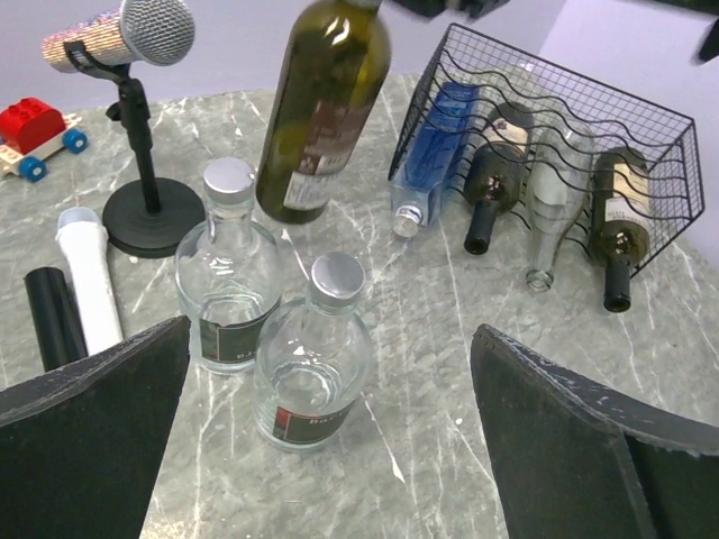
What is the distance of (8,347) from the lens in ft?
1.50

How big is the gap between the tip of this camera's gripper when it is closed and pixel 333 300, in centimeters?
13.8

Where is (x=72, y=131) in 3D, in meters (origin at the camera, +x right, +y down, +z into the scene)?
(-0.360, -0.173, 0.597)

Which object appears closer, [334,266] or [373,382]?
[334,266]

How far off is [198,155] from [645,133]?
72.8cm

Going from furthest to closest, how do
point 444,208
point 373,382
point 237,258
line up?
point 444,208, point 373,382, point 237,258

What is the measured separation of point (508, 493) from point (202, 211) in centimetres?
53.7

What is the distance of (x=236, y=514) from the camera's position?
0.42 meters

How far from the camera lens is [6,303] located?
0.48 meters

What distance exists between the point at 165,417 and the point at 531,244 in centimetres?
63.7

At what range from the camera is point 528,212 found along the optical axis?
0.68m

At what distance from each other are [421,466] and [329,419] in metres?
0.15

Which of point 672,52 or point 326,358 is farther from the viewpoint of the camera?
point 672,52

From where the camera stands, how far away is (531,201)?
67.9 cm

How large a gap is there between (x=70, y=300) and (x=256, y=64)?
1.469 feet

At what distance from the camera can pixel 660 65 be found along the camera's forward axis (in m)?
0.78

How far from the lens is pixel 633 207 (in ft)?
2.13

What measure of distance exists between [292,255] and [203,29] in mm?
342

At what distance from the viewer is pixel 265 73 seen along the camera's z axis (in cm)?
75.0

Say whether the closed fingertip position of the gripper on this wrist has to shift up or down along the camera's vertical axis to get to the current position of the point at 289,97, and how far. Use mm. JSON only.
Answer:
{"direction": "up", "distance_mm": 143}

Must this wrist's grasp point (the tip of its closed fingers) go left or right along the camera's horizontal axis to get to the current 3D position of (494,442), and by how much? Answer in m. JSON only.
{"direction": "right", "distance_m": 0.044}

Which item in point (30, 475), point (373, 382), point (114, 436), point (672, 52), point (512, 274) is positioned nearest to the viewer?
point (30, 475)

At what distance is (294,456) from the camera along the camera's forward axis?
1.501 ft

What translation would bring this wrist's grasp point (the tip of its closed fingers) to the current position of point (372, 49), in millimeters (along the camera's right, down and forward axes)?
(18, -163, 171)

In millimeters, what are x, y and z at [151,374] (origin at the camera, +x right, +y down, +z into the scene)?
(-52, 26, 119)

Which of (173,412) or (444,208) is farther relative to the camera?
(444,208)

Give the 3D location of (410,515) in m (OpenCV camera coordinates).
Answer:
(0.048, 0.230, 0.449)
